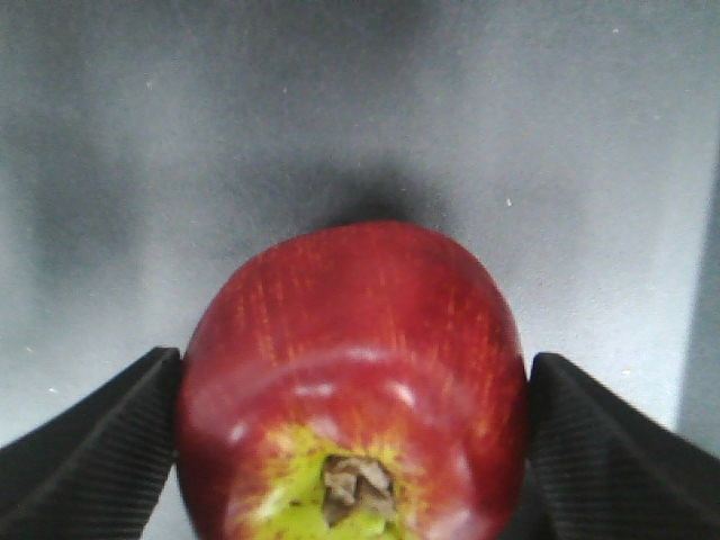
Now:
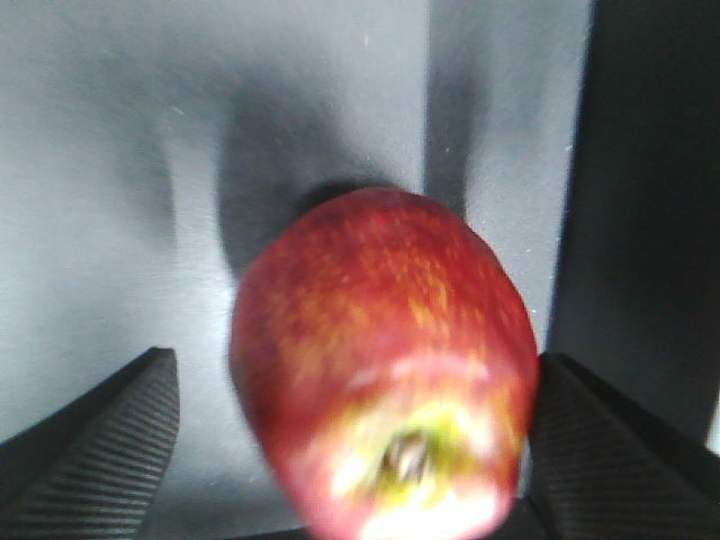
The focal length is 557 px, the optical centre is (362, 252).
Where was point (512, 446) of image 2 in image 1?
moved
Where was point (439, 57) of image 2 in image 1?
[687, 412]
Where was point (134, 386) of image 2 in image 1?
on the gripper
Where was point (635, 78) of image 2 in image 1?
out of view
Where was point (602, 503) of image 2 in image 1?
on the gripper
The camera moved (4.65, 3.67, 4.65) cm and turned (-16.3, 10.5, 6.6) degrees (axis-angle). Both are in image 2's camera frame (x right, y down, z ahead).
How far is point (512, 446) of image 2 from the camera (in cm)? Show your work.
Same point in image 1: it moved, so can't triangulate
Estimated depth ~ 10.2 cm
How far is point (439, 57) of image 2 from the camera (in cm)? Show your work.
Same point in image 1: (687, 412)
Lens distortion: small
With the camera's turn undone = (687, 412) rotated by (16.3, -10.5, -6.6) degrees = (560, 215)
Disparity in y = 215 - 57 = 158 px
Pixels from centre = 215 - 252 = -37 px
Depth = (focal length * move down - pixels from centre * move ahead) / disparity = (557 * 3.67 - (-37) * 4.65) / 158 = (2044.19 - (-172.05)) / 158 = 2216.24 / 158 = 14.0 cm
